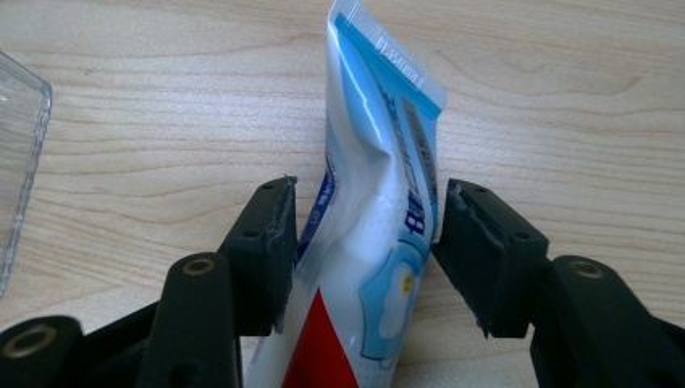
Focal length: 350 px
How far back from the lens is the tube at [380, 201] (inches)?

Around 3 in.

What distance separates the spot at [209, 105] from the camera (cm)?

Around 12 cm.

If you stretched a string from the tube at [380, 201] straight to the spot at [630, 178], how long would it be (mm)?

Around 105 mm.

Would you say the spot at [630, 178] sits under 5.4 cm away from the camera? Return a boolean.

False

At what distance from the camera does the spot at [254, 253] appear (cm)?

Around 7 cm.

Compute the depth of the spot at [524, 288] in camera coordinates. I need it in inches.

Around 3 in.

